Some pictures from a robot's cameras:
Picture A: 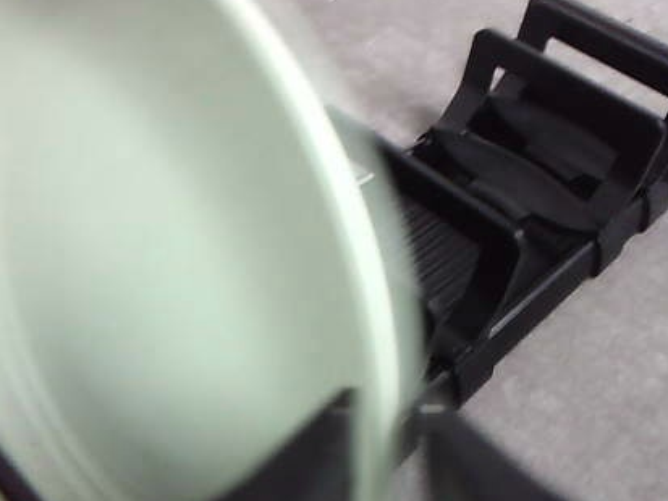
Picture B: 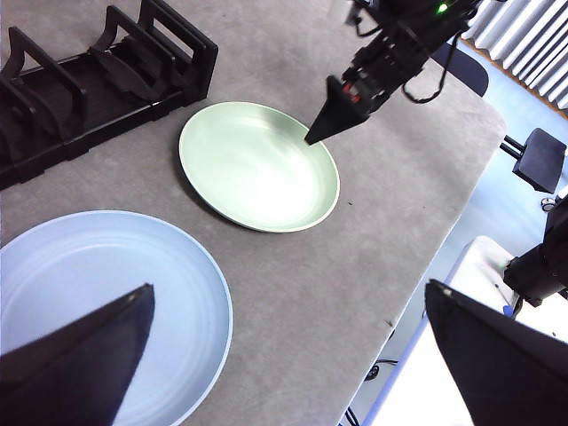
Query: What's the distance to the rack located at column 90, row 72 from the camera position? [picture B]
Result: 48.1 centimetres
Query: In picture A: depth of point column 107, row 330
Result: 18.4 centimetres
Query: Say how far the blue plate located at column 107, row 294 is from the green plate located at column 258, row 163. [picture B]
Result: 23.6 centimetres
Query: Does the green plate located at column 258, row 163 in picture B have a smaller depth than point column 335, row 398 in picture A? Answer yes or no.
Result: No
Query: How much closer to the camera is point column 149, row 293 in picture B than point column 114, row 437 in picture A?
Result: 6.3 centimetres
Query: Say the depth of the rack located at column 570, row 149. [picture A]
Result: 36.8 centimetres
